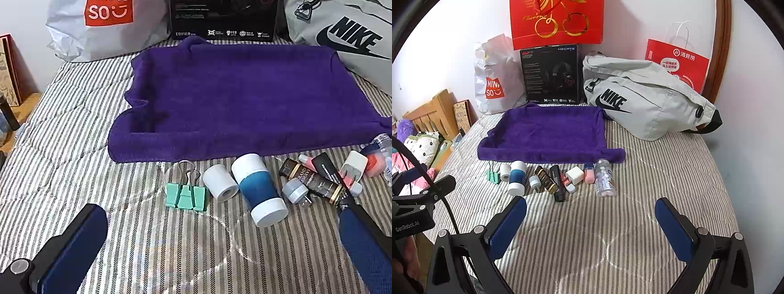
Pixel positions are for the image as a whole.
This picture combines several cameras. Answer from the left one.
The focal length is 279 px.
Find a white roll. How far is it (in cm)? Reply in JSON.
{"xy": [220, 181], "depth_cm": 28.4}
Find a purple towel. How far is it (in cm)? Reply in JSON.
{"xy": [251, 98], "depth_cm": 40.9}
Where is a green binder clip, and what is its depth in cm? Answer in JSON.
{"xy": [186, 195], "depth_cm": 28.4}
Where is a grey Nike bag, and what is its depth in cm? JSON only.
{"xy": [378, 29], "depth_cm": 39.9}
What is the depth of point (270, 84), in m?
0.435
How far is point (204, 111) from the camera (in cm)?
38.5
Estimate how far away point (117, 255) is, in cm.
24.0
